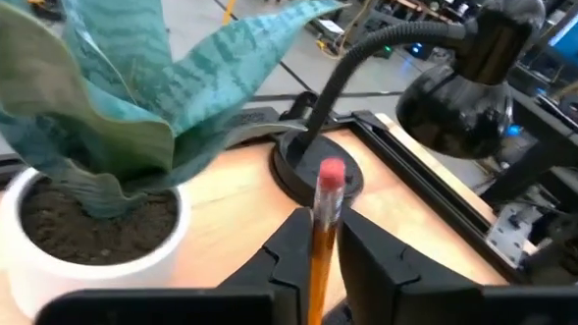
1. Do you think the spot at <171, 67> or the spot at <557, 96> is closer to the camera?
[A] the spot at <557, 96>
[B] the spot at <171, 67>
[B]
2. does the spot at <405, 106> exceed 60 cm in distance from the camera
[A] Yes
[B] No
[B]
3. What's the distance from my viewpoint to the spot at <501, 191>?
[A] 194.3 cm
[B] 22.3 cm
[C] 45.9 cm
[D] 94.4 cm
[D]
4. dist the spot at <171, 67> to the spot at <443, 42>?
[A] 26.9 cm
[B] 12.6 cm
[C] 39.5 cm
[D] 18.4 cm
[A]
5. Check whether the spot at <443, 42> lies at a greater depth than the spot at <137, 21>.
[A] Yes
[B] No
[A]
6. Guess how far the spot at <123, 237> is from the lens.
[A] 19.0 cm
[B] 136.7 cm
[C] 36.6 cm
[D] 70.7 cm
[A]
